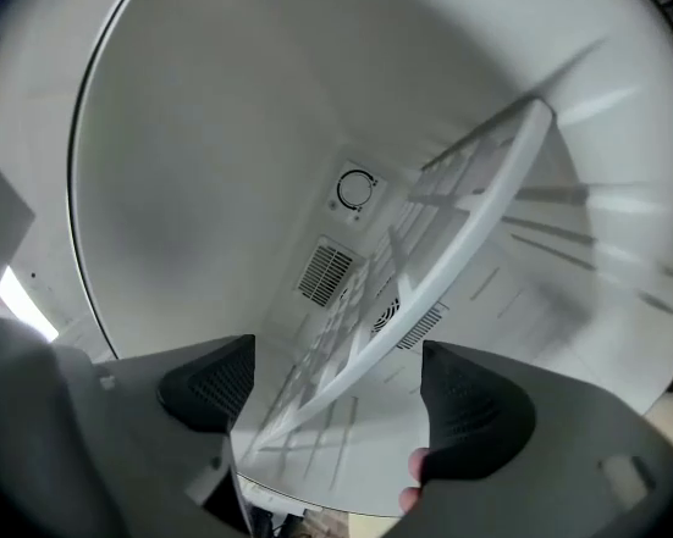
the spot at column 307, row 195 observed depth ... 21.9cm
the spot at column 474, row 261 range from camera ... 19.8cm
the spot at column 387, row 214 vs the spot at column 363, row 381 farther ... The spot at column 363, row 381
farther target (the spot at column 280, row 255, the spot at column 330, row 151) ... The spot at column 280, row 255
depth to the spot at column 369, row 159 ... 18.5cm
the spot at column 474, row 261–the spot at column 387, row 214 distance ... 12.6cm
